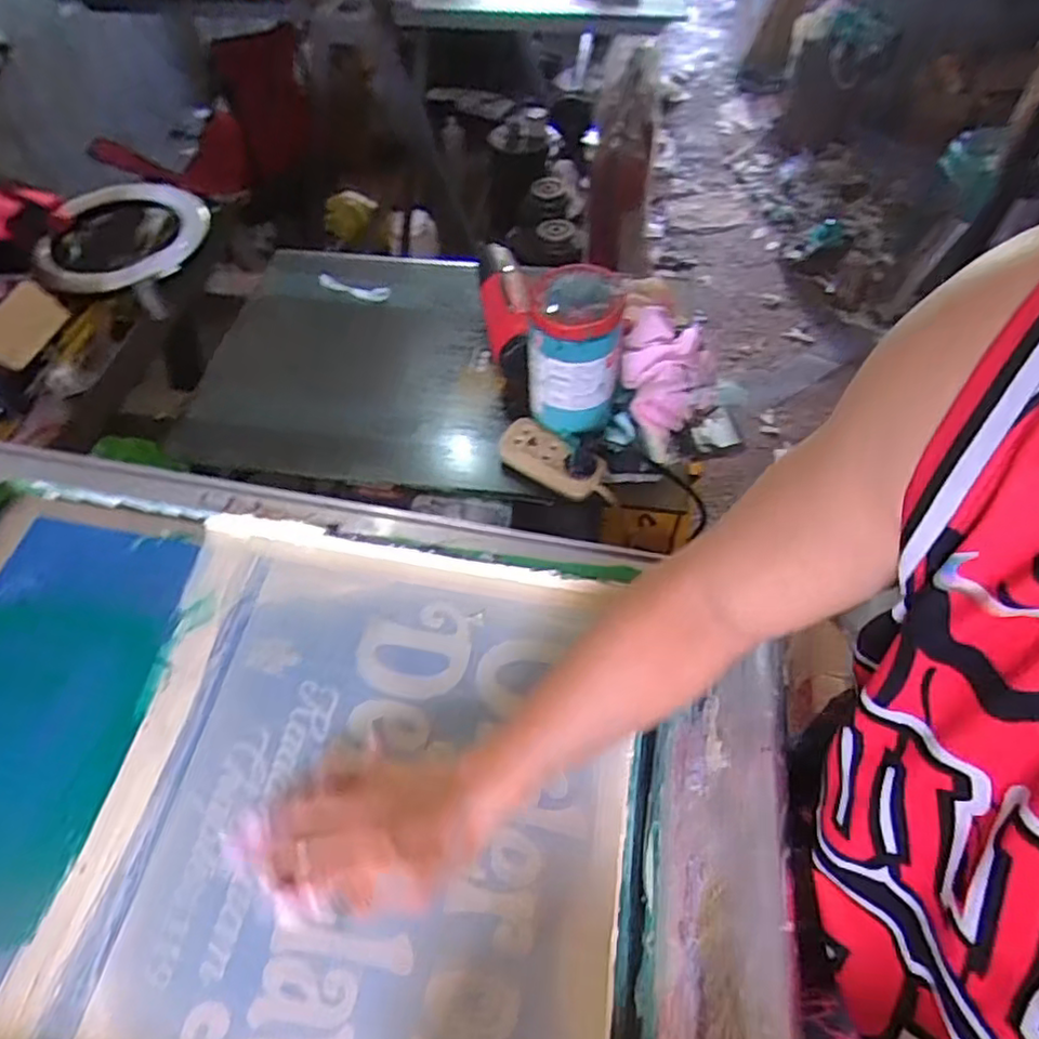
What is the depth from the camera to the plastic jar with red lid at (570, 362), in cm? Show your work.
Edges: (581, 264), (566, 439)
Physical span across the line of sight ≈ 18.7 cm
Apparent span = √((581 - 566)² + (439 - 264)²) = 176 px
Focal length ≈ 680 px
Distance from the camera = focal length · physical span / apparent span = 680 · 18.7 / 176 = 72.2 cm
